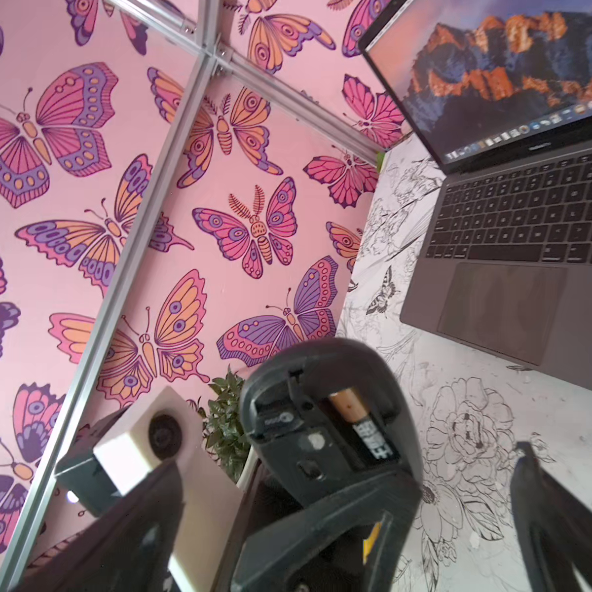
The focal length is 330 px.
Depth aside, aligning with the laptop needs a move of 8 inches right and 4 inches up.
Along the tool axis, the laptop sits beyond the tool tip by 11 inches.
